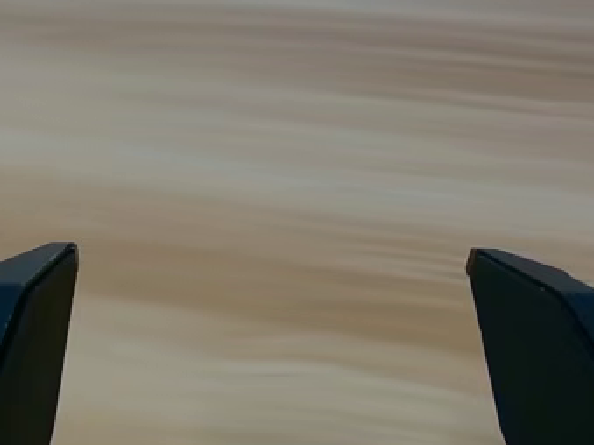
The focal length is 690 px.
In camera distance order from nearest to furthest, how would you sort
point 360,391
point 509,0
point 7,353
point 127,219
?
point 7,353, point 360,391, point 127,219, point 509,0

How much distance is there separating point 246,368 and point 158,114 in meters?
0.134

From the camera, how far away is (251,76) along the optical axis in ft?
1.049

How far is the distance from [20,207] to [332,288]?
0.439 feet

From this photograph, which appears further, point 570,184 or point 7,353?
point 570,184

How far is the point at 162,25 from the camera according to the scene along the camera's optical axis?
0.346m

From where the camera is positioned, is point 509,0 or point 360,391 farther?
point 509,0

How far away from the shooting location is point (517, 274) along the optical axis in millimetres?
117

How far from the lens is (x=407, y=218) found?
0.266 m

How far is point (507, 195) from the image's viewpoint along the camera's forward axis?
0.272 m

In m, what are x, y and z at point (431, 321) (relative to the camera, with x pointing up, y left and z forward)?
(-0.033, -0.045, 0.238)

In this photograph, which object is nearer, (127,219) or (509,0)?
(127,219)

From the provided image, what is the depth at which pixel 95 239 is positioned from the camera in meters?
0.266

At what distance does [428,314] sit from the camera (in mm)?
240

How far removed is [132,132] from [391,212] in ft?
0.400

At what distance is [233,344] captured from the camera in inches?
9.39

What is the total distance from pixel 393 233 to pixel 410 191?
0.022m

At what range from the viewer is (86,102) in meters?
0.317

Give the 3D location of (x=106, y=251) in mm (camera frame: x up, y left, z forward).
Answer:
(-11, 74, 263)

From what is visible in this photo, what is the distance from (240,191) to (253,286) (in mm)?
46

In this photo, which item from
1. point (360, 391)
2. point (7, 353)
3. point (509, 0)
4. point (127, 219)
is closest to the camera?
point (7, 353)

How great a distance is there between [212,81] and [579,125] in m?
0.157

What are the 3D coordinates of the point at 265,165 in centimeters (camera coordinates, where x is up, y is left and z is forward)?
(2.4, 1.3, 28.9)
